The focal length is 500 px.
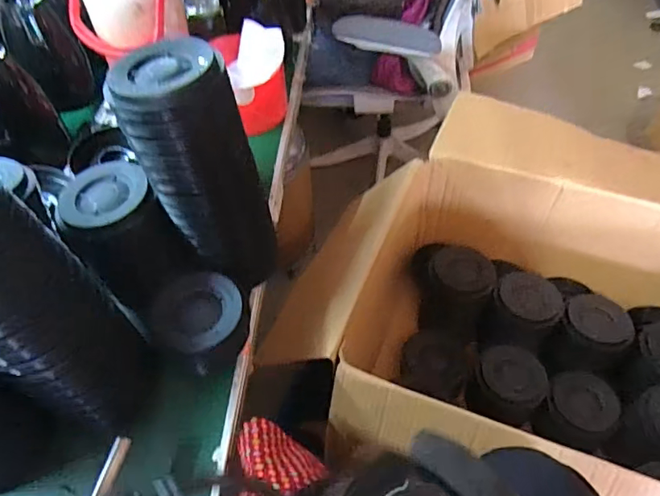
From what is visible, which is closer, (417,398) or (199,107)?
(199,107)

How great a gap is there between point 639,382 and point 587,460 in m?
0.37

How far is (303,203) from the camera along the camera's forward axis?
1548mm

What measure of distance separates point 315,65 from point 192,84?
99.4 cm

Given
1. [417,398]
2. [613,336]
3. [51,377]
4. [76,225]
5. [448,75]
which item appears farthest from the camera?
[448,75]

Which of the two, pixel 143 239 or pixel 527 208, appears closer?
pixel 143 239

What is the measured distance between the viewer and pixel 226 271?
2.191 feet

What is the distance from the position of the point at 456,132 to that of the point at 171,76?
60.1 cm

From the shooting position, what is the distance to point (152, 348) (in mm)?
609

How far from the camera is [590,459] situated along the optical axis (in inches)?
22.84

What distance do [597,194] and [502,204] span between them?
16.3cm

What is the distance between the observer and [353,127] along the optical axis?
184.8 centimetres

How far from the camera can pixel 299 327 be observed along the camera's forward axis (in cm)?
90.8

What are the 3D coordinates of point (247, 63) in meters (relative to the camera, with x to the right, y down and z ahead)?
(-0.158, -0.354, 0.954)

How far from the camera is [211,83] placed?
51.2cm

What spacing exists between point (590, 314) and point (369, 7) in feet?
3.06

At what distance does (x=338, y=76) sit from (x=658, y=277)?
0.95 metres

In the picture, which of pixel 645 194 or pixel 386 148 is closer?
pixel 645 194

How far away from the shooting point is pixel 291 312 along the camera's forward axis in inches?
36.69

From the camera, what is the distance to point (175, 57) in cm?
52.4

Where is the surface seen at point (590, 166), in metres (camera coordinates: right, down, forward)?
(0.495, -0.155, 0.948)

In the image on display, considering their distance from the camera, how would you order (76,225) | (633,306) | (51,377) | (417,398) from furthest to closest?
(633,306)
(417,398)
(76,225)
(51,377)

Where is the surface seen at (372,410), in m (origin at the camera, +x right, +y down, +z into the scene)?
(0.057, 0.219, 0.672)
